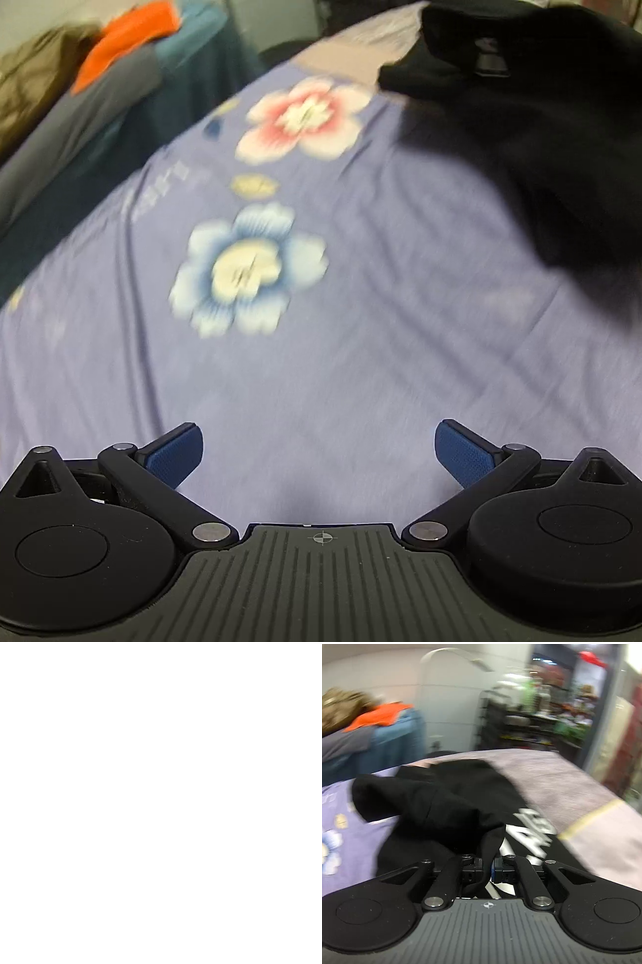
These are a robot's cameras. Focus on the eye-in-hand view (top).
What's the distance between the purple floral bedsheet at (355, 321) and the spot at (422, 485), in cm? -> About 13.4 cm, straight-line.
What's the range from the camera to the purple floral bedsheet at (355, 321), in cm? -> Roughly 29.1 cm from the viewpoint.
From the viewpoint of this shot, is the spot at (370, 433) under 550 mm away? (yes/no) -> yes
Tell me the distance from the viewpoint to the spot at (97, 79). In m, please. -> 0.509 m.
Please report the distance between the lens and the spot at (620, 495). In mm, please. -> Roughly 54 mm.
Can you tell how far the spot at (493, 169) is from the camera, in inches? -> Its depth is about 12.3 in.
